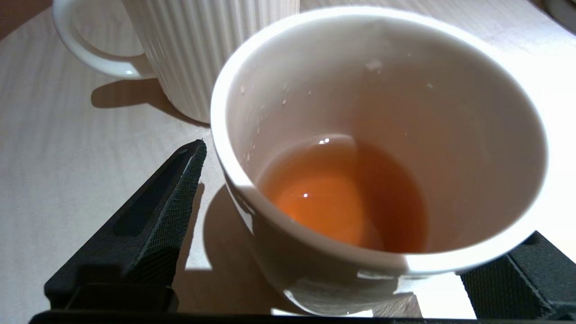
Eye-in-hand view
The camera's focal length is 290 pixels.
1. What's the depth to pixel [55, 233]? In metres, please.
0.152 metres.
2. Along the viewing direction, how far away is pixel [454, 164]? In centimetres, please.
10.1 centimetres.
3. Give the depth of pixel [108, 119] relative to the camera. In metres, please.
0.195 metres.
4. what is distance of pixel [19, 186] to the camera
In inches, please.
6.6 inches.
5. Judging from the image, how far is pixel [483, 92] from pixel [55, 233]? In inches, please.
7.9 inches.
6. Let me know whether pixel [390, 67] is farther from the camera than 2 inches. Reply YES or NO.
YES.
